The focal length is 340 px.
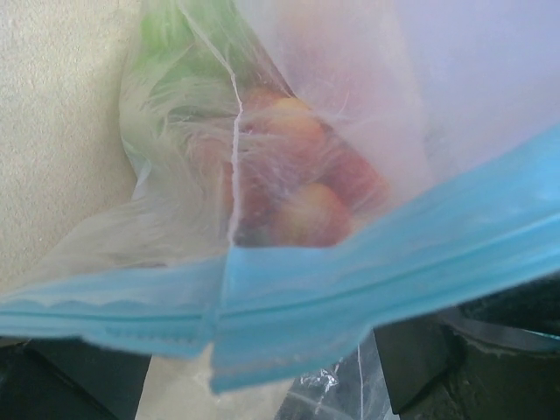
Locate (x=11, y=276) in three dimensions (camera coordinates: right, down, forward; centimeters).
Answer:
(-10.7, 2.5, 13.2)

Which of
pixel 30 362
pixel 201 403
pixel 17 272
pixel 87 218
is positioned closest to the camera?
pixel 30 362

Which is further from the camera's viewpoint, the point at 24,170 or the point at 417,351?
the point at 24,170

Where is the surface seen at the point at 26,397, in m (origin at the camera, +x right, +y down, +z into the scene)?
(-0.050, 0.036, 0.066)

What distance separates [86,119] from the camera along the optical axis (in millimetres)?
158

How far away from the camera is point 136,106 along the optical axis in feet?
0.545

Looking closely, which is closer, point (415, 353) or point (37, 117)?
point (415, 353)

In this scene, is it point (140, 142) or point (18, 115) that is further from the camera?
point (140, 142)

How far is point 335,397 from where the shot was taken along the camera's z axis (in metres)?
0.290

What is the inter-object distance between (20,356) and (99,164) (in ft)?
0.380

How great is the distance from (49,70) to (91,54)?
0.022m

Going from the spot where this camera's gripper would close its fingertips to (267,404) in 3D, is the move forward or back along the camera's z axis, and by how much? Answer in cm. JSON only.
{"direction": "forward", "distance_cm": 8.5}

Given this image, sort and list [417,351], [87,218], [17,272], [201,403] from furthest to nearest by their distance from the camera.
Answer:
[201,403] → [87,218] → [17,272] → [417,351]

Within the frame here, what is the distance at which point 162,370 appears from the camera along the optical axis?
0.178 m

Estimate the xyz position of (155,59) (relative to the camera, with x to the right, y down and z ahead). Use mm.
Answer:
(-65, -78, 170)

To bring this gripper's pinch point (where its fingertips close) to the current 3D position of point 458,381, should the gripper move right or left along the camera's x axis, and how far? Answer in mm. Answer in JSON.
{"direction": "right", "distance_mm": 45}

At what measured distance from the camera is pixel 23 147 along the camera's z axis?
139 mm

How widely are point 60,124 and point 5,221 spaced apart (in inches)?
1.86

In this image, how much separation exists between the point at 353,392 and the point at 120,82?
1.006 ft

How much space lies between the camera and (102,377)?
9.4 centimetres

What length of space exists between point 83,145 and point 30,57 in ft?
0.132

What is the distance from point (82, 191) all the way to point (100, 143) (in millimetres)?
25

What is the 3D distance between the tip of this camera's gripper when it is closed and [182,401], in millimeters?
98

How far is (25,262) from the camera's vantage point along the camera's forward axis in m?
0.136

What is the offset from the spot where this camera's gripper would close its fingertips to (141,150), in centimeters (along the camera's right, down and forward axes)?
(-6.2, -5.5, 1.8)

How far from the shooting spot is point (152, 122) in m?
0.163

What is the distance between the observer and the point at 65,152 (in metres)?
0.151
